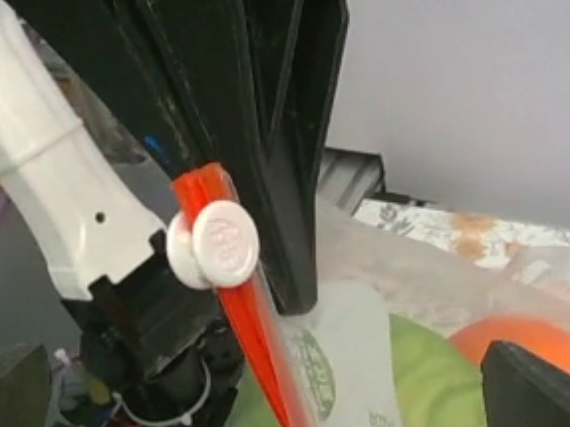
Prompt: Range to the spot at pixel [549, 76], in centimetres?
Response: 61.5 centimetres

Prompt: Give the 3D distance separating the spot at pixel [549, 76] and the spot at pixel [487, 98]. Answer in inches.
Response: 2.1 inches

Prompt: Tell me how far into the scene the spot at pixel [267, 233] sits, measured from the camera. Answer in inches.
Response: 6.4 inches

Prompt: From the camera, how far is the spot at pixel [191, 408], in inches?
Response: 21.1 inches

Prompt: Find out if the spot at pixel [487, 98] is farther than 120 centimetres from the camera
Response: no

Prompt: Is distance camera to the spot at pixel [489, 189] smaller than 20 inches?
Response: no

